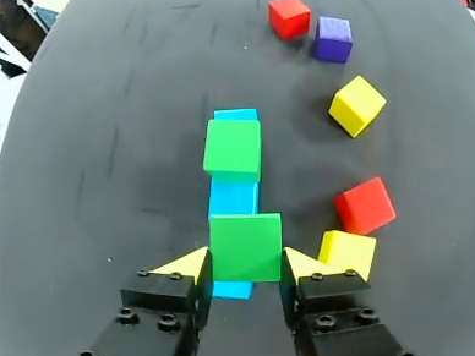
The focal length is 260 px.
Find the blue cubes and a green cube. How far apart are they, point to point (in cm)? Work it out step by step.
Blue cubes: pixel (234, 198), depth: about 16.1 cm
Green cube: pixel (246, 244), depth: about 10.9 cm
Difference across the image: about 1.4 cm
Depth difference = 16.1 - 10.9 = 5.2 cm
Distance = sqrt(difference across the image^2 + depth difference^2) = sqrt(1.4^2 + 5.2^2) = 5.4 cm
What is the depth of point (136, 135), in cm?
21.7
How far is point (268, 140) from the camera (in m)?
0.20
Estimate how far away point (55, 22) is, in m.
0.31
